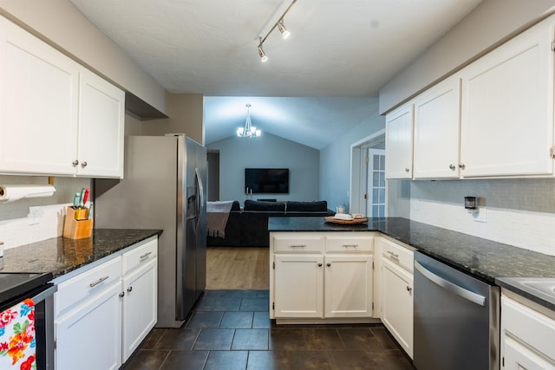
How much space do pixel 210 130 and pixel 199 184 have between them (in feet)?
17.4

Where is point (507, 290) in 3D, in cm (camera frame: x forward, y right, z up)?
(113, 90, -42)

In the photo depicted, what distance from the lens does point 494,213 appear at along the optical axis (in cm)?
187

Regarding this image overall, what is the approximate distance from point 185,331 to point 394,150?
2.43 m

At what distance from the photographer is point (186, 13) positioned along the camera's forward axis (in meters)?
1.69

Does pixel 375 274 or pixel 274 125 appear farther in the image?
pixel 274 125

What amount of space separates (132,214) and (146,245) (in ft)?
1.23

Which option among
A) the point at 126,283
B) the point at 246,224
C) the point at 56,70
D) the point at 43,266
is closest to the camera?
the point at 43,266

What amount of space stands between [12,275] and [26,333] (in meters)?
0.25

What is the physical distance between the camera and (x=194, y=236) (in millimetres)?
2672

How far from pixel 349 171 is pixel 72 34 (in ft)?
15.5

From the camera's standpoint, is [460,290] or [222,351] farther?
[222,351]

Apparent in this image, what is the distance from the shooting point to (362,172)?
5.25 m

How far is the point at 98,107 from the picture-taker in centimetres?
194

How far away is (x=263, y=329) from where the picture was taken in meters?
2.38

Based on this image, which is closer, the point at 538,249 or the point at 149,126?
the point at 538,249

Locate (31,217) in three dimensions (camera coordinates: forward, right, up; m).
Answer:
(1.78, -1.52, -0.20)

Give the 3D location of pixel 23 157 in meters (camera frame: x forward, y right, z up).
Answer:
(1.36, -1.20, 0.13)

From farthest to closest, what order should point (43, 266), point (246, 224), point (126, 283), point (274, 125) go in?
point (274, 125), point (246, 224), point (126, 283), point (43, 266)

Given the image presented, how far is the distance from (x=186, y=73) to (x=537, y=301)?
107 inches

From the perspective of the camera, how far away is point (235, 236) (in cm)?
523

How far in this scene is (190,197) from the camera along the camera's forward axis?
8.26 feet

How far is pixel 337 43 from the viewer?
203 cm
